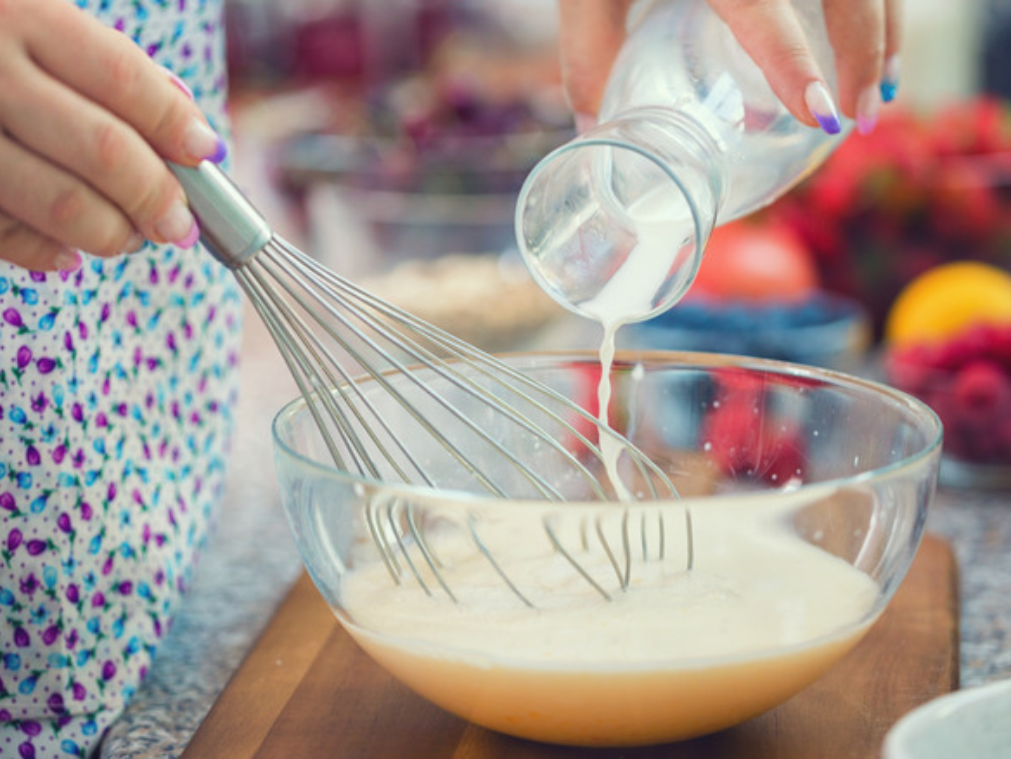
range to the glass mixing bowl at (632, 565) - 71.8 cm
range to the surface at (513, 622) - 67.4 cm
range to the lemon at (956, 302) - 110.8 cm
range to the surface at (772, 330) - 106.9 cm
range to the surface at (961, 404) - 96.3 cm
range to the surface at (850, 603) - 68.3 cm
